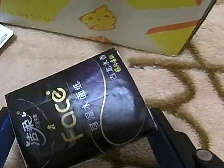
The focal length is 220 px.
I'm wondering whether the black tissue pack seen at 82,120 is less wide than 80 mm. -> Yes
